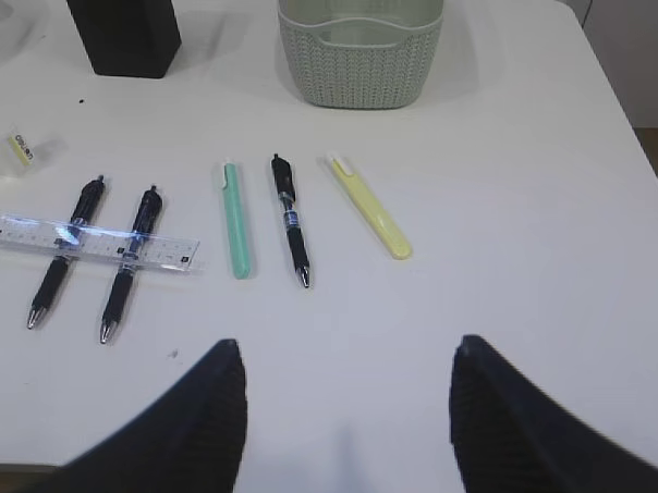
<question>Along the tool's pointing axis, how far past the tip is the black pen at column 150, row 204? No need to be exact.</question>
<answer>Approximately 0.31 meters.</answer>
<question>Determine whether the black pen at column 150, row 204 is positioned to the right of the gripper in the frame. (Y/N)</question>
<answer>N</answer>
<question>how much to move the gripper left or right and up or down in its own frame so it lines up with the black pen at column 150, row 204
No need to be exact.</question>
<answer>Left 0.15 meters, then down 0.08 meters.</answer>
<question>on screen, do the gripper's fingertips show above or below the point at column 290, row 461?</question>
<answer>Above.</answer>
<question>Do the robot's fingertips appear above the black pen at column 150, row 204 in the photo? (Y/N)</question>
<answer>N.</answer>
